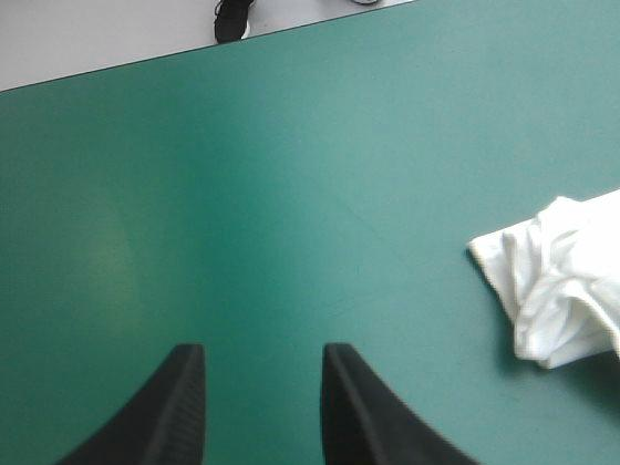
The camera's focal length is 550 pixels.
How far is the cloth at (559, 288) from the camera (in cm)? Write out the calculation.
True size: about 12.6 cm
Opposite edges: (542, 210), (575, 359)
Size in pixels = sqrt((575 - 542)^2 + (359 - 210)^2) = 153 px
Depth = focal length * true size / size in pixels = 550 * 12.6 / 153 = 45.3 cm
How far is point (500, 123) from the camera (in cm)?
51.9
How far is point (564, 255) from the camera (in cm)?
44.6
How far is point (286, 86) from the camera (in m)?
0.58
